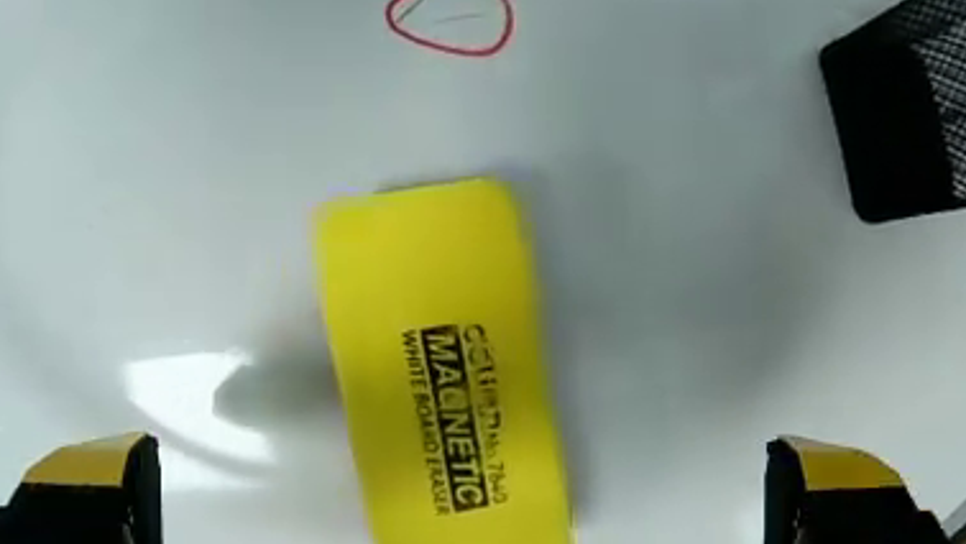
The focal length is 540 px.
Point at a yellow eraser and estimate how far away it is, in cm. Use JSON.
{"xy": [430, 297], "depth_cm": 12.0}
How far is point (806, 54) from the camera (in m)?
0.170
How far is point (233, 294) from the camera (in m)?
0.140
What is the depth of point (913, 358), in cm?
15.8
